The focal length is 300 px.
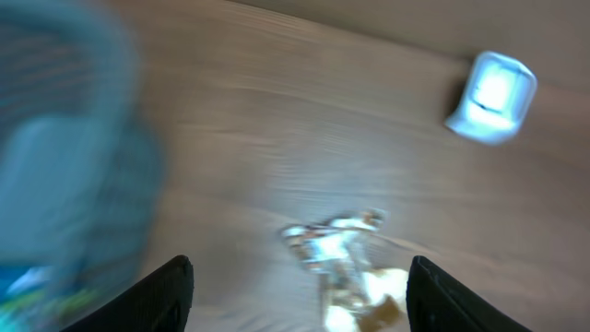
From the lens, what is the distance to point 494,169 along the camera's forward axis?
0.565 metres

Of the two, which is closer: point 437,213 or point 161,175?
point 161,175

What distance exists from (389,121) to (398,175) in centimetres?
10.5

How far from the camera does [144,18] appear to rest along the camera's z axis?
56.1 centimetres

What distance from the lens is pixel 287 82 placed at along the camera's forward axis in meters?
0.561

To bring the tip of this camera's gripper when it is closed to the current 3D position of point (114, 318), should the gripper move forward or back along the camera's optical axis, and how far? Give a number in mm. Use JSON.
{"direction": "back", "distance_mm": 36}

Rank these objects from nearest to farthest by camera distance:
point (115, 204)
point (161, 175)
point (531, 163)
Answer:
point (115, 204) → point (161, 175) → point (531, 163)

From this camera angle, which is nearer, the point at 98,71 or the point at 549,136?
the point at 98,71

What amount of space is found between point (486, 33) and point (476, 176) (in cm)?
25.9

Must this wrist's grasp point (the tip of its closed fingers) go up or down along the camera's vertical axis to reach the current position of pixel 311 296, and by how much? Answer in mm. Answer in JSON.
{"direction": "down", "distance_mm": 175}

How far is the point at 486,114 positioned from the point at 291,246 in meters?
0.405

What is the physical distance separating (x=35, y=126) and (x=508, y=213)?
2.663 feet

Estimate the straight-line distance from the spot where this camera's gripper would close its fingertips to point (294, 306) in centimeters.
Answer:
42.5

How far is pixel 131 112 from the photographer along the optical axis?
516mm

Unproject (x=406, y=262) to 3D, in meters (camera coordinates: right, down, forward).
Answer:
(0.187, 0.163, 0.509)

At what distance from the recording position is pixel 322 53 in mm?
583

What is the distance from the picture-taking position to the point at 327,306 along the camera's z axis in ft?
1.576

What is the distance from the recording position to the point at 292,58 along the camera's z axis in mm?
574

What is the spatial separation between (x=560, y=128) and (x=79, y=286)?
0.905 m

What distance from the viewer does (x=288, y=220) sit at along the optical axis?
0.504 meters

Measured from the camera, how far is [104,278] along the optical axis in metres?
0.438

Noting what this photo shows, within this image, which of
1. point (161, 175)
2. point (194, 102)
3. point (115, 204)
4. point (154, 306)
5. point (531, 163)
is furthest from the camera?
point (531, 163)

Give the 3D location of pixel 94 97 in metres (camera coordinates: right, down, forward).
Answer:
(-0.349, -0.121, 0.514)

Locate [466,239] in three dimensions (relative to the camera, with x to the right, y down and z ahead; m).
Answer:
(0.304, 0.128, 0.529)

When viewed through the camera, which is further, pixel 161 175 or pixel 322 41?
pixel 322 41

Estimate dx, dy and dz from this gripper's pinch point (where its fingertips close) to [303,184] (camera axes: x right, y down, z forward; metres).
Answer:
(0.014, -0.003, 0.425)

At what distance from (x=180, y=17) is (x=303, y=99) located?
285mm
